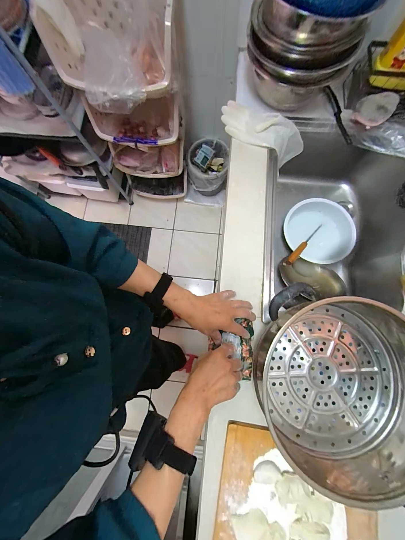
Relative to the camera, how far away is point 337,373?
40.9cm

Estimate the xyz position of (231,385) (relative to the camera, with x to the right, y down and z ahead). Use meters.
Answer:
(0.048, 0.193, 0.338)

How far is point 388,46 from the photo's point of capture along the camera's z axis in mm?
479

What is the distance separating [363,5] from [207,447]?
94.2 centimetres

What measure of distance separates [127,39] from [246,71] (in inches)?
19.79

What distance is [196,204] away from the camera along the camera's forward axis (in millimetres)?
1376

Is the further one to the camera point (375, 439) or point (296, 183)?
point (296, 183)

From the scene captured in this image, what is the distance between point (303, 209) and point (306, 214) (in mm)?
23

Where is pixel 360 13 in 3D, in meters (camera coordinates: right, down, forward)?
(0.306, -0.497, 0.391)

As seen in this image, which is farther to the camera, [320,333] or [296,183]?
[296,183]

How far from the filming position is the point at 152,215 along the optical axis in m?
1.416

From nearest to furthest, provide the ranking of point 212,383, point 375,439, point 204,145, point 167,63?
point 212,383 → point 375,439 → point 167,63 → point 204,145

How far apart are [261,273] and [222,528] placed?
0.525 metres

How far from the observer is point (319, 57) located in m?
0.451

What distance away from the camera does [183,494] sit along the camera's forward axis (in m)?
0.980

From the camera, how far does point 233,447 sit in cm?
42.7

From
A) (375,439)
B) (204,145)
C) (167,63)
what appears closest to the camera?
(375,439)

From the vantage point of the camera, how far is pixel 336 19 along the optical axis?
0.389 metres

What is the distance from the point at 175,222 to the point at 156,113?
591 millimetres

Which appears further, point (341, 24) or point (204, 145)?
point (204, 145)

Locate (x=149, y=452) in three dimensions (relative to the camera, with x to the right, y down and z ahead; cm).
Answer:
(-7.7, 26.8, 29.5)

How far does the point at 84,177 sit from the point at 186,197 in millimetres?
606

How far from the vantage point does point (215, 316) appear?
1.219ft
